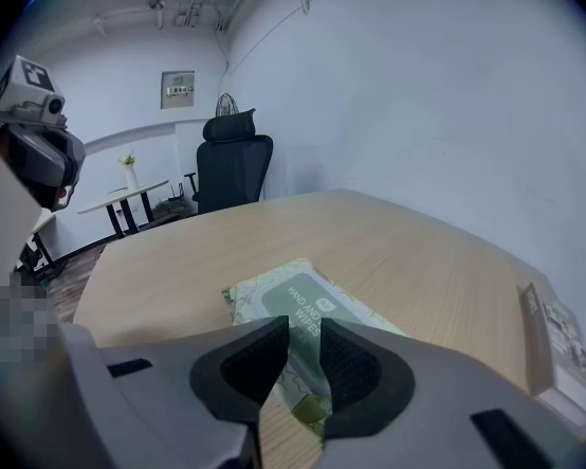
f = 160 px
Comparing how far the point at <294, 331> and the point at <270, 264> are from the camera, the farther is the point at <270, 264>.
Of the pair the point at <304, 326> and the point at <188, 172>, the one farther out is the point at <188, 172>.
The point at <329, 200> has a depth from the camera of 60.7 centimetres.
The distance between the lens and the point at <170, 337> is 14.6 centimetres.
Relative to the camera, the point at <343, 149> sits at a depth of 78.4 centimetres.
